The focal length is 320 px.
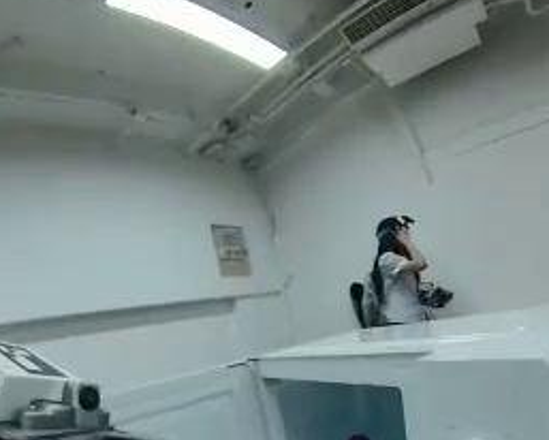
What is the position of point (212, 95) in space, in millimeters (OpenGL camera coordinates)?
(-528, 1176, -3110)

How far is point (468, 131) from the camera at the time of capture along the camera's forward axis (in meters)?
2.658

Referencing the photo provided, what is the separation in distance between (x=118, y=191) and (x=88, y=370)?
1523 mm

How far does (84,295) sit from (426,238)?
2782 millimetres

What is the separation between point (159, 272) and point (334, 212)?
178.6cm

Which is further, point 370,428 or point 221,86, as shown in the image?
point 221,86

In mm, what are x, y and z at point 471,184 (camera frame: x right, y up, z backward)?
(1548, 359, -2610)

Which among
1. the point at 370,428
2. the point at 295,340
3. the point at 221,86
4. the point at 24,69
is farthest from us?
the point at 295,340

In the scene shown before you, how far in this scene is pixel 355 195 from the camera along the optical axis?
3.228 metres

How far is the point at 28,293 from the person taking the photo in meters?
1.803

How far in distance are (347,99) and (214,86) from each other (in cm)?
123.4

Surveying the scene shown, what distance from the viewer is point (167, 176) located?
308.1cm

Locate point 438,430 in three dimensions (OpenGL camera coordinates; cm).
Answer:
(12.4, -13.4, -19.0)

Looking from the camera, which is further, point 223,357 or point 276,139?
point 276,139

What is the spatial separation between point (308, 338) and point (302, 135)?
7.063 ft

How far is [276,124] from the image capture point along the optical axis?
375.2cm

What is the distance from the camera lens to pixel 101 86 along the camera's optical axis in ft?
7.937

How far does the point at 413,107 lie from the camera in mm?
2959

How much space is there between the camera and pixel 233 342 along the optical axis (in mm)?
2922

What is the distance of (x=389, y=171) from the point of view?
3046 millimetres

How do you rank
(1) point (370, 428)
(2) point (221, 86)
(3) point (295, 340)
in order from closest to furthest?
1. (1) point (370, 428)
2. (2) point (221, 86)
3. (3) point (295, 340)

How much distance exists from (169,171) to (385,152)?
1961 millimetres
